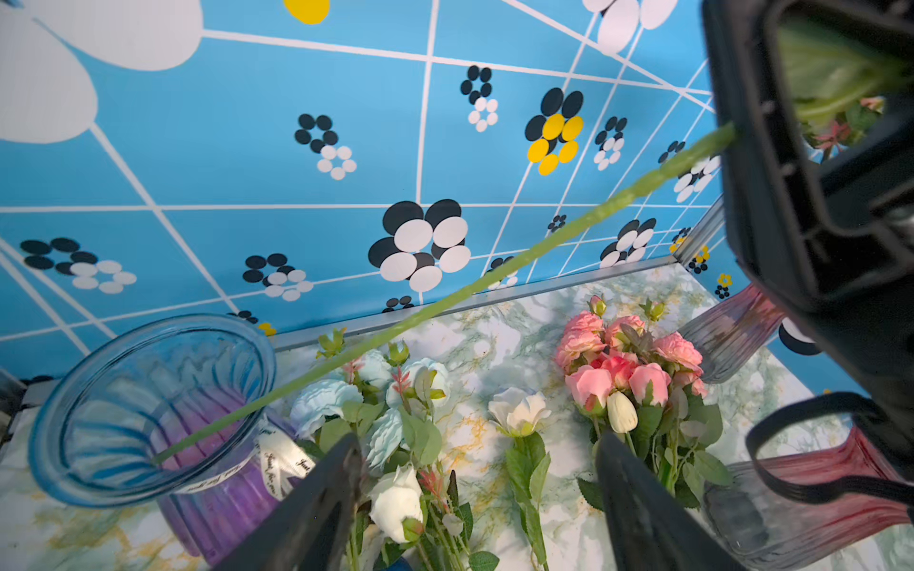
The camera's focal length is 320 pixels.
Operator: Measure the gap from the fingertips to the pink rose near (649, 373). Give it in inches. Digits only.
Robot: 17.1
Operator: How far in front of the end effector tip, along its axis, is the stem near (709, 147)? Give it in inches. Digits only.
Robot: 1.4
Operator: From the wrist camera's point of view, how high or low is the stem near (709, 147) relative to the gripper's aim? Give it in inches. Digits only. Use signs: + is down.
Robot: -3.0
Operator: Side offset from my fingertips to the stem near (709, 147)? Give it in inches. Digits only. Positive means left.
Robot: -2.7
